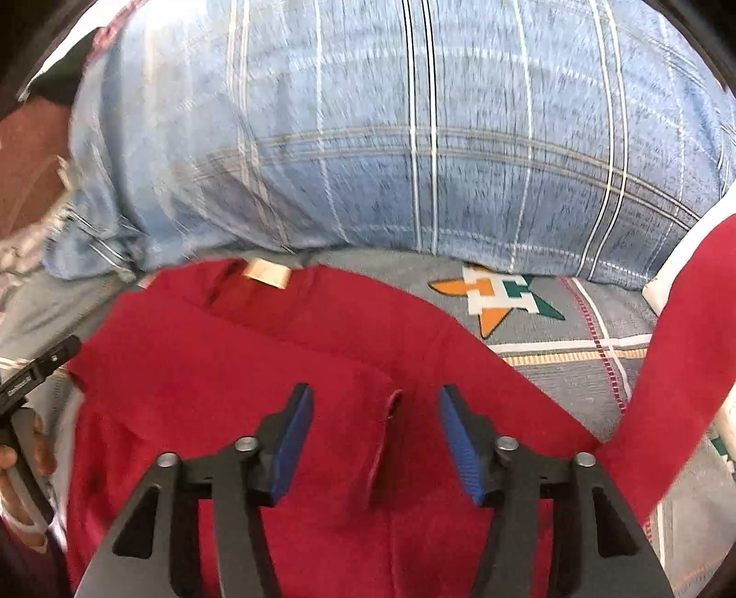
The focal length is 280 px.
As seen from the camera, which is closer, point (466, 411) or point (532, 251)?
point (466, 411)

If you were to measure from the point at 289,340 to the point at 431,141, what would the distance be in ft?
0.548

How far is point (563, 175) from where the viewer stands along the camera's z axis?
15.2cm

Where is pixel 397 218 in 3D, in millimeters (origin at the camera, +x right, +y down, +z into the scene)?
(19, -77, 220)

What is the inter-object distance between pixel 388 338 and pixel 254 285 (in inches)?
5.09

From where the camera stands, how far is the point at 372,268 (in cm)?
23.3

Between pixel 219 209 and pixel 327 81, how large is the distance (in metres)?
0.163

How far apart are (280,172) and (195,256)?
0.171 metres

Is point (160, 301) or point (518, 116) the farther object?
point (160, 301)

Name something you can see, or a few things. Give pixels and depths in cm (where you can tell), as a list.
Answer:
- red strip (680,368)
- large blue plaid pillow (414,152): 17.6 cm
- red garment (239,376): 14.1 cm

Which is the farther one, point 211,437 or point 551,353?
point 551,353

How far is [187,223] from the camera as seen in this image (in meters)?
0.262

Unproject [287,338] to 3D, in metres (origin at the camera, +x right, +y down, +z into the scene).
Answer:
(-0.057, 0.016, 0.178)

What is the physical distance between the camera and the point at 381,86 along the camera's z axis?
0.503 ft

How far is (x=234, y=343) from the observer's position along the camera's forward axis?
161 millimetres

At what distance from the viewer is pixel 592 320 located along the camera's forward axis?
162mm

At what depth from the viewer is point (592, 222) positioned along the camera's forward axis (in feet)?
0.547

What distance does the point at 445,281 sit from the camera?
8.32 inches
